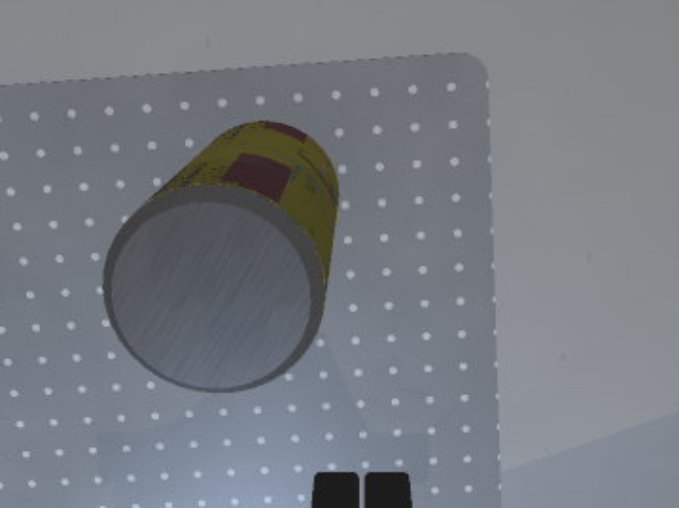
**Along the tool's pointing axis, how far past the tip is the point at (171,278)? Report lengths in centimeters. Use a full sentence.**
Along the tool axis, the point at (171,278) sits beyond the tool tip by 8.8cm.

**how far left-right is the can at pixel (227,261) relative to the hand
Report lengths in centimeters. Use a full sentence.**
The left-right offset of the can at pixel (227,261) with respect to the end effector is 3.8cm to the left.

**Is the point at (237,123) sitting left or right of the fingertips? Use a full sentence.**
The point at (237,123) is positioned to the gripper's left.

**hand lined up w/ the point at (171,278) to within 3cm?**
Nope

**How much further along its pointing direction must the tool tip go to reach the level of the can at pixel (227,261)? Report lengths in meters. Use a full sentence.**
Moving straight along its axis, the tool tip reaches the level of the can at pixel (227,261) after 0.088m.

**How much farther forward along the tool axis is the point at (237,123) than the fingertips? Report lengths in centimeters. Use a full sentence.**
Ignoring sideways offset, the point at (237,123) is ahead of the fingertips along the tool axis by 21.0cm.

